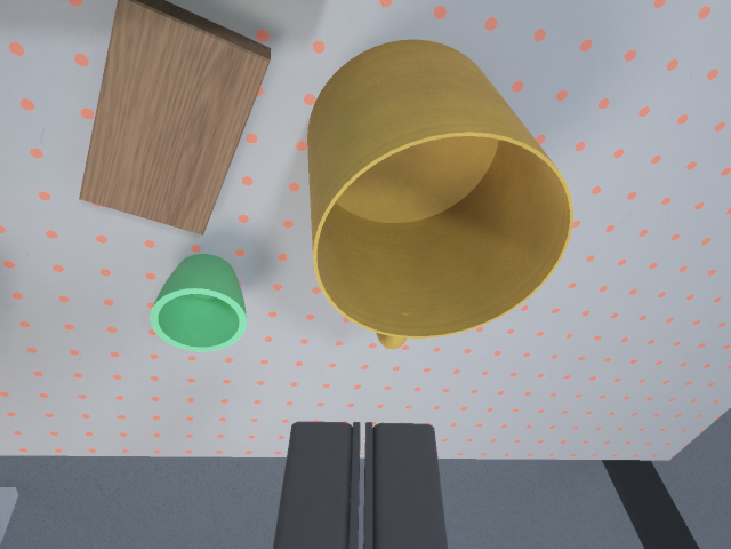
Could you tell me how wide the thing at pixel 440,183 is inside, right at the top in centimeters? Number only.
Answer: 9.1
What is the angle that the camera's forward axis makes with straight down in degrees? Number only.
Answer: 43
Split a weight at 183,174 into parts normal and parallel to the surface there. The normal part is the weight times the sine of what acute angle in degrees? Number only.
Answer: 90
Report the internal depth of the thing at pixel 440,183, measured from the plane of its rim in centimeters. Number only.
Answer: 7.7
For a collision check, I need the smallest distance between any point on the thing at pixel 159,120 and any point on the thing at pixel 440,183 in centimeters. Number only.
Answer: 2.5
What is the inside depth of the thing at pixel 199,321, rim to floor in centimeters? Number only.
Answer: 3.1
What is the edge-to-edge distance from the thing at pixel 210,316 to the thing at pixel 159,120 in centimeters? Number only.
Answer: 1.9
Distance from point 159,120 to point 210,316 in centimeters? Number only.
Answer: 11.6
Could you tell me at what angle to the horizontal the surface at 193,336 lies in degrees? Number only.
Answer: 83
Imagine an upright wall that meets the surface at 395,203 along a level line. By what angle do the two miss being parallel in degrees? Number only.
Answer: 90
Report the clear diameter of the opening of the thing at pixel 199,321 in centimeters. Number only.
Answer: 4.0
